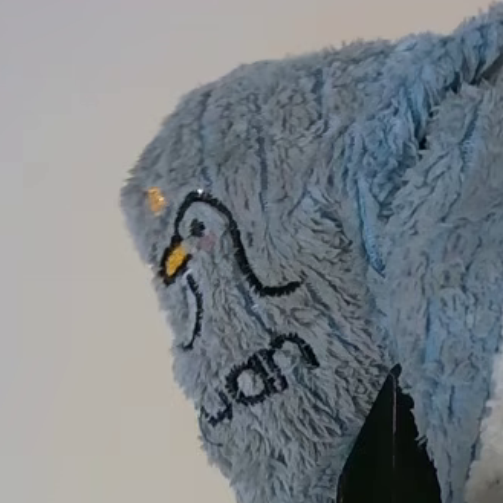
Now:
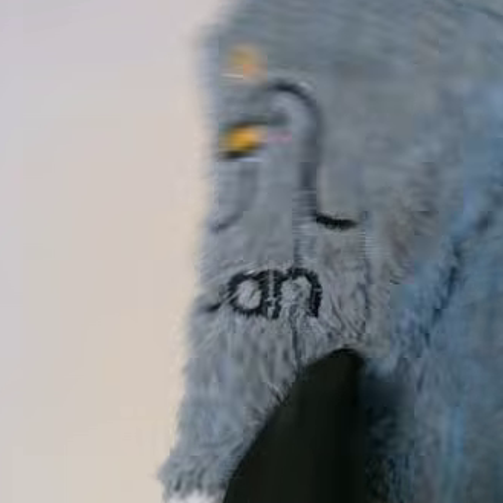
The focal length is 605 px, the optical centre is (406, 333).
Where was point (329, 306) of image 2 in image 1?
moved
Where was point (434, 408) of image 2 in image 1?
moved
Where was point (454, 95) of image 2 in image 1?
moved
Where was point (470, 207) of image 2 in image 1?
moved
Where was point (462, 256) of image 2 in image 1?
moved
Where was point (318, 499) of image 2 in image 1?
on the gripper
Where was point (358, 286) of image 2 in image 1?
moved
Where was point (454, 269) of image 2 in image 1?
moved
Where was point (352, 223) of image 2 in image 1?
moved
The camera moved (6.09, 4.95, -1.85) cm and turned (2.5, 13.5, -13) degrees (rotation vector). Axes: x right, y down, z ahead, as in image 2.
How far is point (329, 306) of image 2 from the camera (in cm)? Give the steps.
Match in image 1: it moved, so can't triangulate
Depth by eye ≈ 11.5 cm
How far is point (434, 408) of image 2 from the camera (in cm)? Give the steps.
Match in image 1: it moved, so can't triangulate
Depth by eye ≈ 10.4 cm
